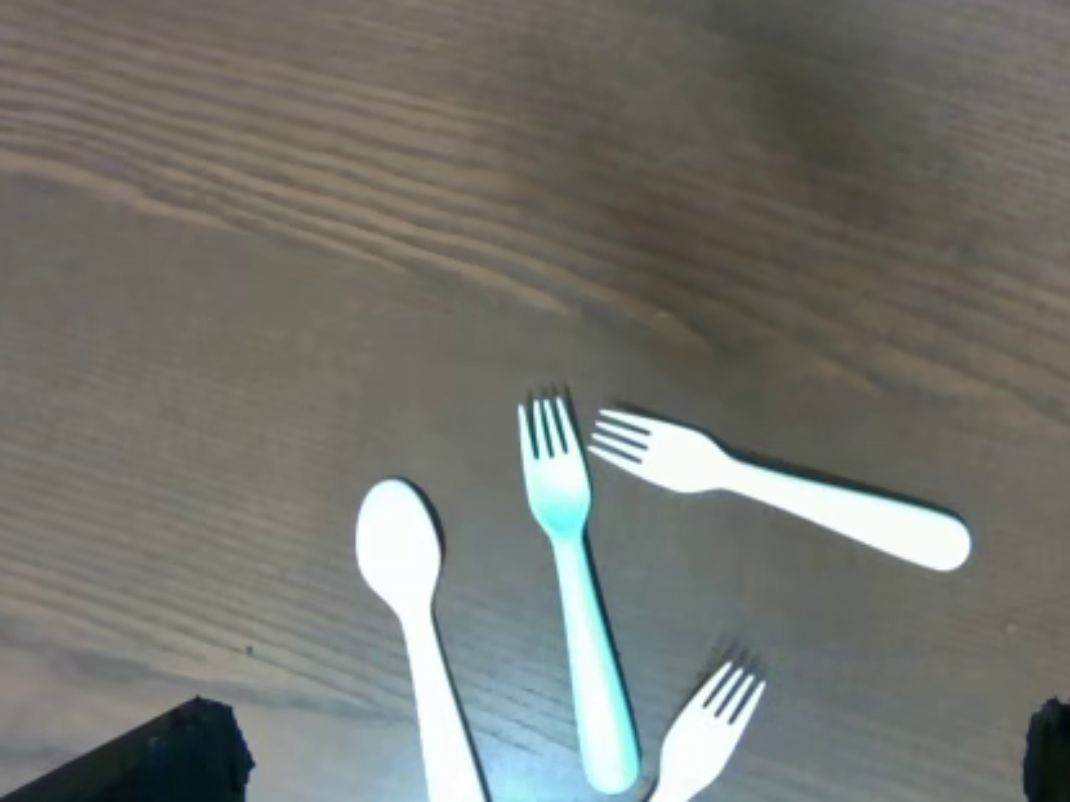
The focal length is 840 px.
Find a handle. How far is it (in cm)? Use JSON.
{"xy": [609, 749], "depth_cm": 33.6}
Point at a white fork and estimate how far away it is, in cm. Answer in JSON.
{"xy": [674, 455], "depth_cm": 35.0}
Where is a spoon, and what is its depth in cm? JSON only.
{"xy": [398, 542], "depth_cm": 34.8}
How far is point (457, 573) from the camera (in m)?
0.35
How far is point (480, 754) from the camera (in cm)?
34.1
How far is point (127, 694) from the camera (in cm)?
34.6
